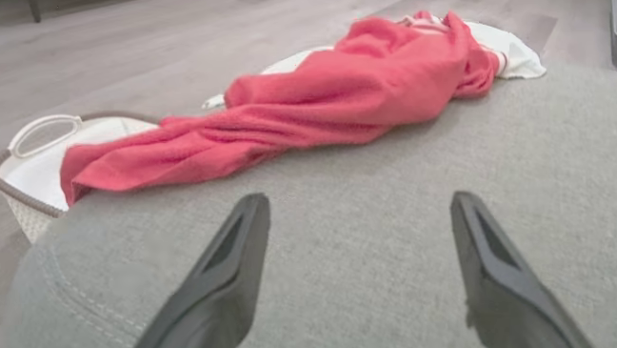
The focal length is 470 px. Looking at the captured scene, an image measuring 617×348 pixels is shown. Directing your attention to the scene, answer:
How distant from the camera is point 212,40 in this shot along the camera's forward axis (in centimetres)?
157.0

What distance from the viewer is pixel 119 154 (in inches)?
11.08

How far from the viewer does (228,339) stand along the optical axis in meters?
0.081

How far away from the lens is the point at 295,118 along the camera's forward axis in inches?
10.87

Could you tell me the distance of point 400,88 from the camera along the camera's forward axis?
280 millimetres

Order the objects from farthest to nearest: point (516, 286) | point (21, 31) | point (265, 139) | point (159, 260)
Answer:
point (21, 31), point (265, 139), point (159, 260), point (516, 286)

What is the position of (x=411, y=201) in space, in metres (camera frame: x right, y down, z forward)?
(0.057, 0.015, 0.253)

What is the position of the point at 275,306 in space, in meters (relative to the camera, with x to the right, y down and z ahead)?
(-0.014, 0.059, 0.212)

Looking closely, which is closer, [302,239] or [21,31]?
[302,239]

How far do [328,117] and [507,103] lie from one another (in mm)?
162

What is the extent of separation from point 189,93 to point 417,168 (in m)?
1.032

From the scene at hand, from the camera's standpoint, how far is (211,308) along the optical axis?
0.077 meters

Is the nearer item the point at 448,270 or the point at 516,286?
the point at 516,286

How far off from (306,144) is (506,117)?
0.156 m

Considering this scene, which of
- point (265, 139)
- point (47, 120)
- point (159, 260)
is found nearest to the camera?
point (159, 260)

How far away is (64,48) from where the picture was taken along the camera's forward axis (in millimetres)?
1435

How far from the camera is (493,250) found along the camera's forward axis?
0.083 meters

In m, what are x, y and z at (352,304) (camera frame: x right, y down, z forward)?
(0.020, 0.058, 0.208)

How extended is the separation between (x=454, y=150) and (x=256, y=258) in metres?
0.226

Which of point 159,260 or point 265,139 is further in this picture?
point 265,139

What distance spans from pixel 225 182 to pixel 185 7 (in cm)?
178.0

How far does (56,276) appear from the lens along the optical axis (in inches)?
9.71

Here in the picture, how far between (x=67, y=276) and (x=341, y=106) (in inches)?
6.67
